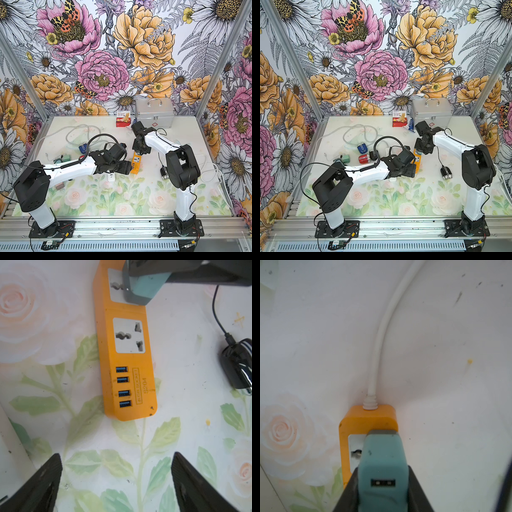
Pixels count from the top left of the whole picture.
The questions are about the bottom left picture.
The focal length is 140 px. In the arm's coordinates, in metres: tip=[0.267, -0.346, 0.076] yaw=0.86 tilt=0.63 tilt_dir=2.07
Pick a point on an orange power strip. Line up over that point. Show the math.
Orange power strip: pixel (128, 358)
Spot straight below the gripper: (103, 436)
Error right in the image: about 0.018 m
Error up in the image: about 0.076 m
Image right, in the arm's axes = (cos(yaw), sin(yaw)) = (cos(0.86), sin(0.86)) = (0.652, 0.758)
Image up, in the arm's axes = (-sin(yaw), cos(yaw)) = (-0.758, 0.652)
Move = error right * image right + error up * image up = 0.018 * (0.652, 0.758) + 0.076 * (-0.758, 0.652) = (-0.046, 0.063) m
Target = tip + move = (0.267, -0.346) + (-0.046, 0.063) = (0.221, -0.283) m
Distance to move = sqrt((-0.046)^2 + 0.063^2) = 0.078 m
Lined up already (within 0.02 m)? 0.078 >= 0.02, so no
